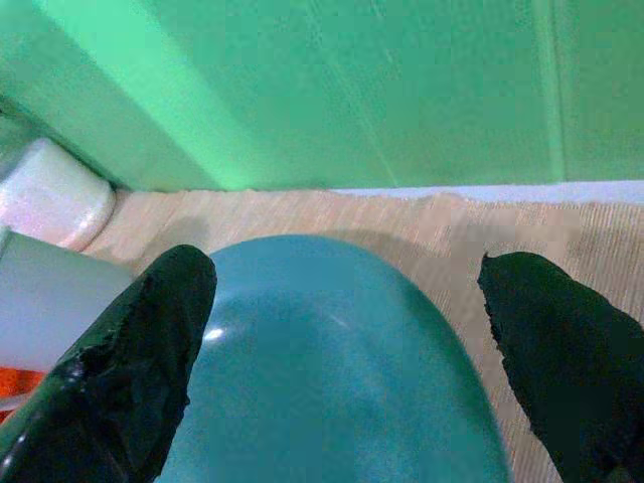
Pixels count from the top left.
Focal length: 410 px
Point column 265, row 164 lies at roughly 28.4 cm from the camera.
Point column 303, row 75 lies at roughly 20.0 cm from the camera.
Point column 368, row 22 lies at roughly 16.0 cm from the camera.
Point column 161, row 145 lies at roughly 33.3 cm from the camera.
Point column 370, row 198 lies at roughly 24.4 cm from the camera.
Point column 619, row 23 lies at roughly 12.6 cm from the camera.
